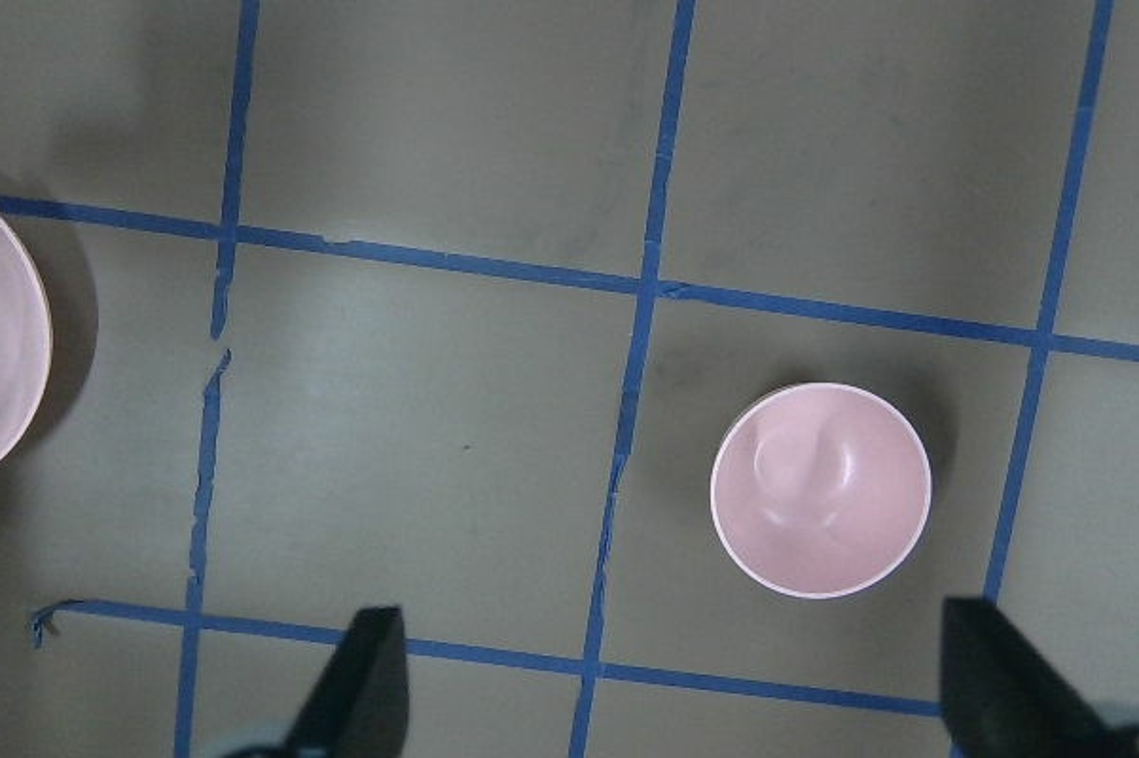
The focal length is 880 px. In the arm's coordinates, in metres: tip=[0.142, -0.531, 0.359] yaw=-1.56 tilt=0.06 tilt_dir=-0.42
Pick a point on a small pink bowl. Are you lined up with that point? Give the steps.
Small pink bowl: at (819, 497)
Going straight down, the gripper lands at: (615, 371)
Gap right in the image ≈ 0.120 m
Gap up in the image ≈ -0.079 m
Image right, in the arm's axes = (cos(yaw), sin(yaw)) = (cos(-1.56), sin(-1.56)) = (0.011, -1.000)
Image up, in the arm's axes = (-sin(yaw), cos(yaw)) = (1.000, 0.011)
Move = gap right × image right + gap up × image up = 0.120 × (0.011, -1.000) + (-0.079) × (1.000, 0.011) = (-0.078, -0.121) m
Target = tip + move = (0.142, -0.531) + (-0.078, -0.121) = (0.064, -0.652) m
Distance to move = √((-0.078)² + (-0.121)²) = 0.144 m
Lined up (within 0.02 m)? 0.144 ≥ 0.02, so no
